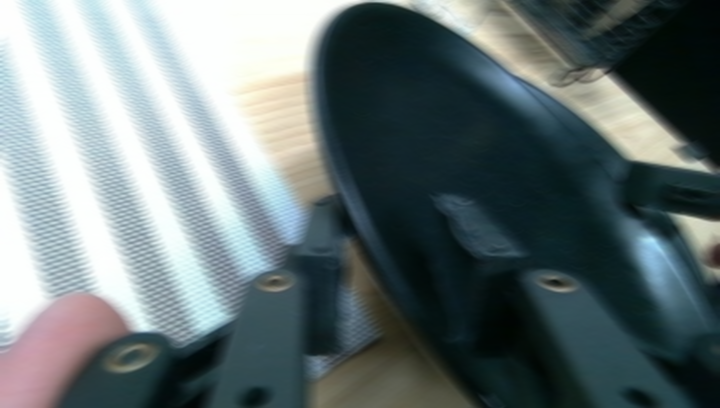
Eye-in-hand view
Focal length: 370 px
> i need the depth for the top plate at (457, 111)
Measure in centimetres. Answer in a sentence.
I'd say 19.7 centimetres.
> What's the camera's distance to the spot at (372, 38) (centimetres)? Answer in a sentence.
It's roughly 16.9 centimetres from the lens.
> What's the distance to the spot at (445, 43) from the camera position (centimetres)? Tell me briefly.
Maybe 20.0 centimetres.
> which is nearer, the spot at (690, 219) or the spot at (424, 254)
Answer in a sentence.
The spot at (424, 254) is nearer the lens.
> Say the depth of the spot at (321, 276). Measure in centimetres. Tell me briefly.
Somewhere near 7.4 centimetres.
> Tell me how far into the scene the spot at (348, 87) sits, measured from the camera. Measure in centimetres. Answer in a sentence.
I'd estimate 14.5 centimetres.
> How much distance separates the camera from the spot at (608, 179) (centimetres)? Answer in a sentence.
The camera is 21.1 centimetres from the spot at (608, 179).
